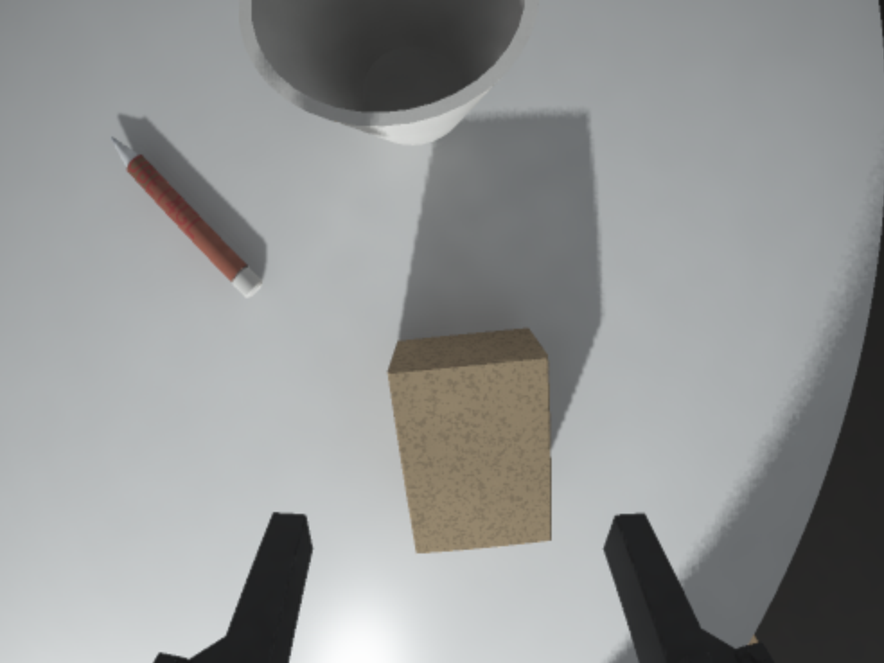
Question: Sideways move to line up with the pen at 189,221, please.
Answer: Left 4.3 inches.

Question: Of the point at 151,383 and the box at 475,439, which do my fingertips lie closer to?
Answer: The box at 475,439.

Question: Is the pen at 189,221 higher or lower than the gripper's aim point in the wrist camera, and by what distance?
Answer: Up 2.5 inches.

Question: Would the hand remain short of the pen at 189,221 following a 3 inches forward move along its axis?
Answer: Yes.

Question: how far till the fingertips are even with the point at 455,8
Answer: Approximately 3.2 inches.

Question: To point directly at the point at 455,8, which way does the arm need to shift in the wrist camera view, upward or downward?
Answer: Up.

